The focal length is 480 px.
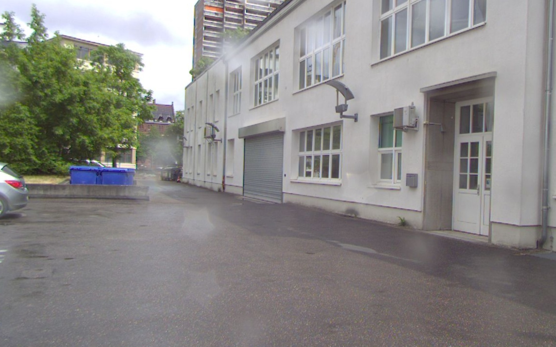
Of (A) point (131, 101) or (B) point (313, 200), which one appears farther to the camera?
(A) point (131, 101)

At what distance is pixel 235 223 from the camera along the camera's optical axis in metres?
12.6

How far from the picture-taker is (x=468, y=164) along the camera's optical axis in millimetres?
11816

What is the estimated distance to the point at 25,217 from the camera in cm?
1279

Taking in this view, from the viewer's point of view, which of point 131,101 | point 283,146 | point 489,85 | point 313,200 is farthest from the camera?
point 131,101

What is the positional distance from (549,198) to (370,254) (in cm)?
616

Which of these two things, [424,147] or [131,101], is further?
[131,101]

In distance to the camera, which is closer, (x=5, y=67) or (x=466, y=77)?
(x=466, y=77)

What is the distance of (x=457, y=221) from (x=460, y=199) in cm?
55

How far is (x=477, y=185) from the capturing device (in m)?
11.4

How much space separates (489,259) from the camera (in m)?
8.00

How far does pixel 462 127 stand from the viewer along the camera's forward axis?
40.4ft

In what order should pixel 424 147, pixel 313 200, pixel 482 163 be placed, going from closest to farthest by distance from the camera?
pixel 482 163
pixel 424 147
pixel 313 200

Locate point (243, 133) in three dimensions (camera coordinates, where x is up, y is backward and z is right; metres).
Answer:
(2.10, -26.31, -1.83)

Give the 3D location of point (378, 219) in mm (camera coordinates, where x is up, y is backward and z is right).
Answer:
(-1268, -13621, 2888)

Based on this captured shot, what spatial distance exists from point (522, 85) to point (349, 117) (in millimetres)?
6973

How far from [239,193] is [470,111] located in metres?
16.9

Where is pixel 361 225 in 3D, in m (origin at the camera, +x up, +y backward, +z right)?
(-1.30, -12.42, 2.20)

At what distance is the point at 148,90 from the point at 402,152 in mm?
49744

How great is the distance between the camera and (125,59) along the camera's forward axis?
55.7 metres

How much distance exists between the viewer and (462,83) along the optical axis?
1091 cm

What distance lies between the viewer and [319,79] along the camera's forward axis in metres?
17.9

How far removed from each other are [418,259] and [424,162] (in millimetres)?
2449
